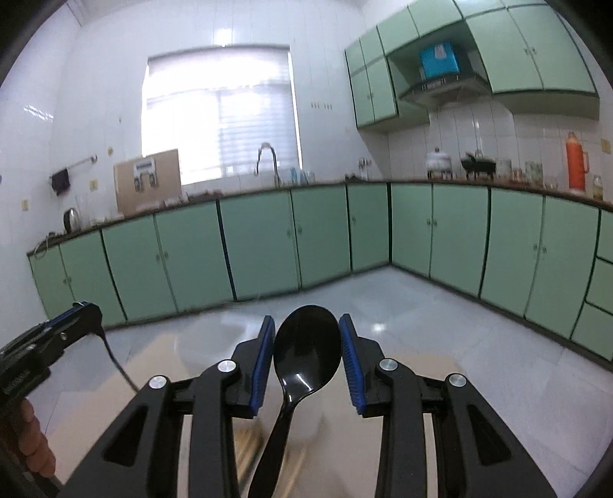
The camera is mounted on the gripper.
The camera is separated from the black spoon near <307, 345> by 0.11 meters.
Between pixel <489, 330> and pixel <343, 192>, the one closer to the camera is pixel <489, 330>.
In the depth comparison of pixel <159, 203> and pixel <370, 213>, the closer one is pixel <159, 203>.
